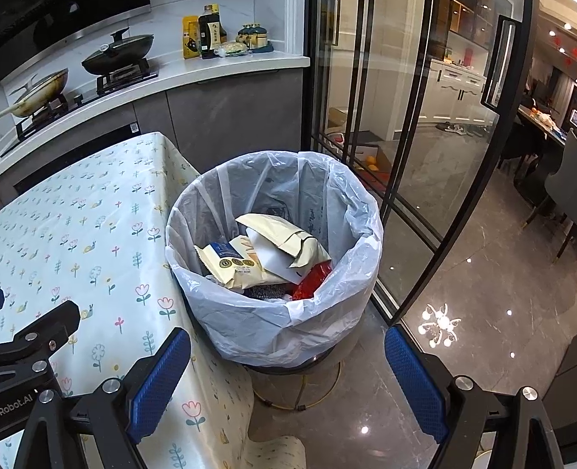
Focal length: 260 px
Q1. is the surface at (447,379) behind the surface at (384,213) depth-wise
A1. No

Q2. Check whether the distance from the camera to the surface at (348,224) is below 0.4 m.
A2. Yes

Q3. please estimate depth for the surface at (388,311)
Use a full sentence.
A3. Along the camera's viewing axis, the surface at (388,311) is 0.958 m out.

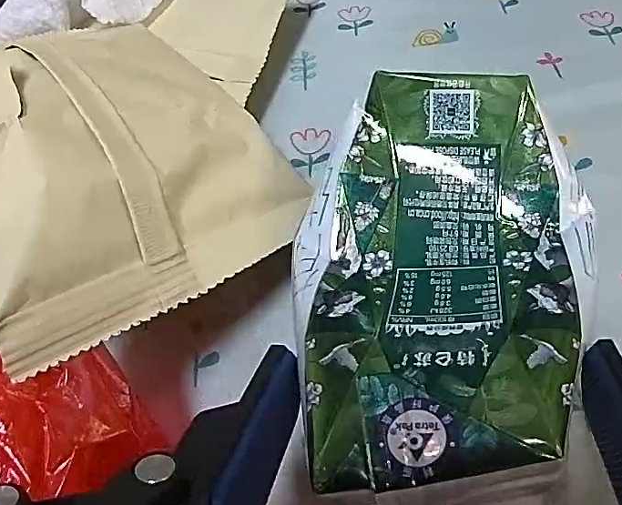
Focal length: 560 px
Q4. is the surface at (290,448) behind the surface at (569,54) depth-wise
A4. No

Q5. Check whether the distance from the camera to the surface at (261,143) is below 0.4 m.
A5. Yes

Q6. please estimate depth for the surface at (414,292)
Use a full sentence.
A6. Along the camera's viewing axis, the surface at (414,292) is 0.110 m out.

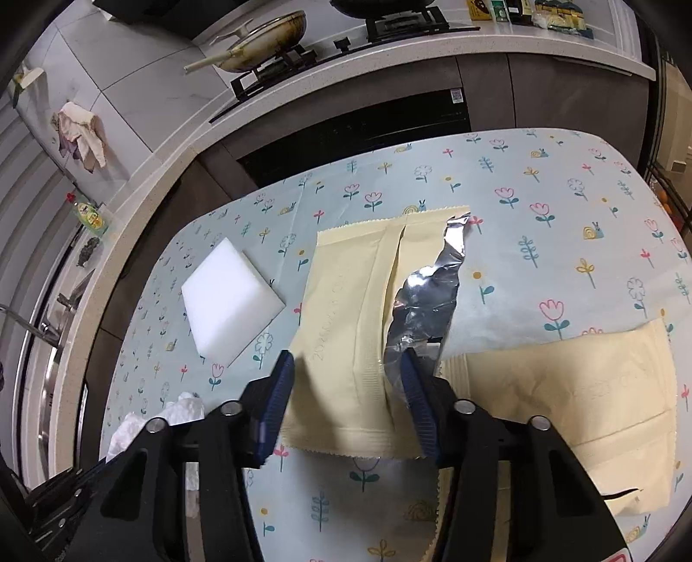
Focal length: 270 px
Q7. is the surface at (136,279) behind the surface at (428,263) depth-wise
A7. Yes

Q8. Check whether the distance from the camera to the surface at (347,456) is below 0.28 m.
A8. Yes

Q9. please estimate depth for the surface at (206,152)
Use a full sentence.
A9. Along the camera's viewing axis, the surface at (206,152) is 0.577 m out.

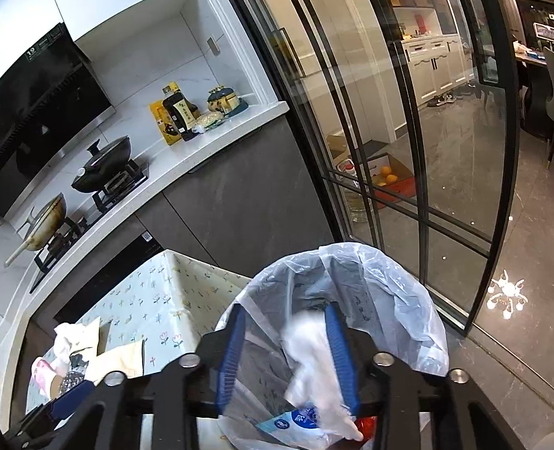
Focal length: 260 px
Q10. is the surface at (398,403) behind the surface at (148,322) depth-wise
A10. No

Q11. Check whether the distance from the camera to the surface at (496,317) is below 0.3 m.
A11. No

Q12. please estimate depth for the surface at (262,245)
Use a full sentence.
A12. Along the camera's viewing axis, the surface at (262,245) is 1.061 m out.

